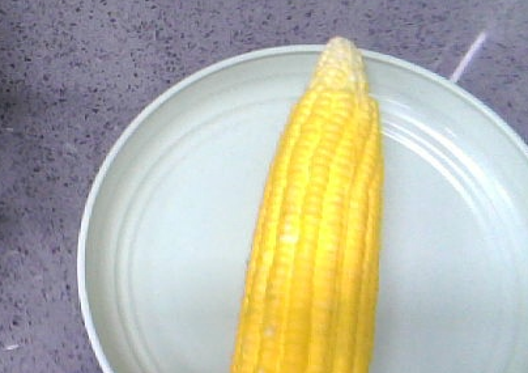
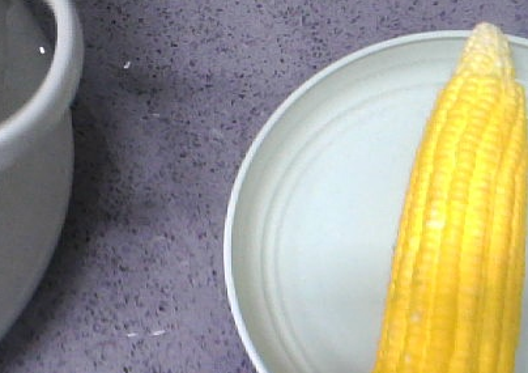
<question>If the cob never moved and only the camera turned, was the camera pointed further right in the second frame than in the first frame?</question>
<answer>no</answer>
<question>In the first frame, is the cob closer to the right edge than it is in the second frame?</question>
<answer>no</answer>
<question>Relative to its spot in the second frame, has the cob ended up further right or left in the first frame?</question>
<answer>left</answer>
